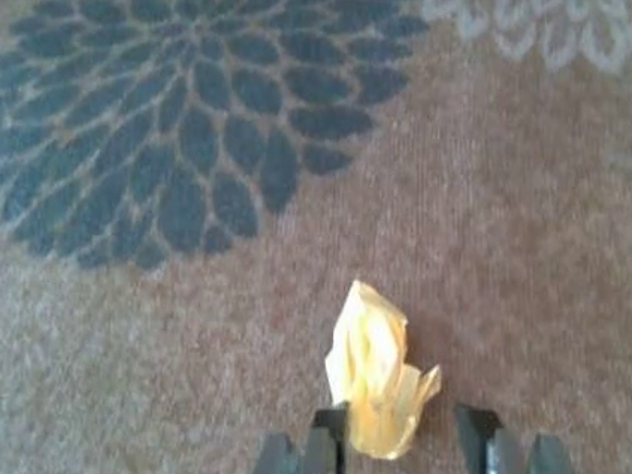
The spot at pixel <53, 440> closer than 600 millimeters to the lens?
yes
how about the spot at pixel <498, 263>, is it farther than 200 millimeters from the camera
yes
the depth at the spot at pixel <227, 287>?
315 millimeters
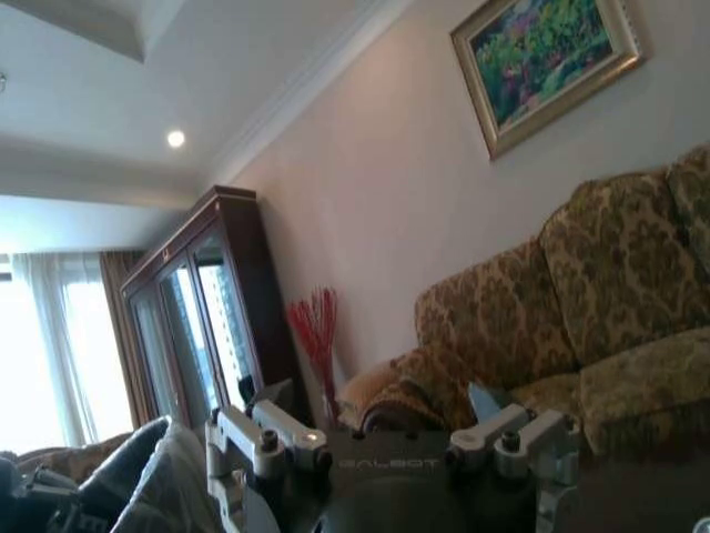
The spot at pixel <74, 368> closer than 1900 millimeters to the lens?
no
how about the spot at pixel <425, 419>, is it farther than 2000 millimeters from the camera
no
the depth at the spot at pixel <689, 249>?
1463 millimeters
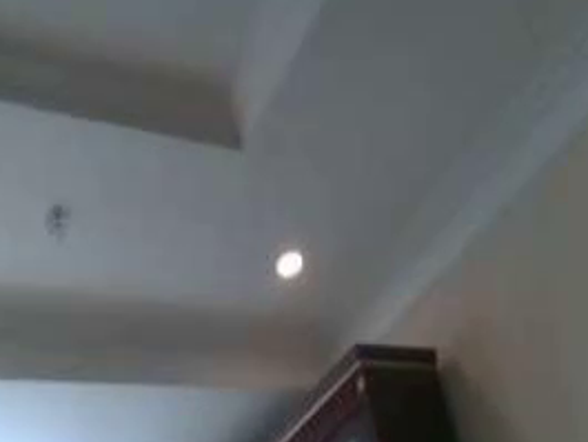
The spot at pixel <178, 12> closer than 5000 millimeters to the lens?
yes
how about the spot at pixel <262, 136>, is it farther than 1000 millimeters from the camera
yes
the depth at the spot at pixel <427, 74>?
2575 millimeters
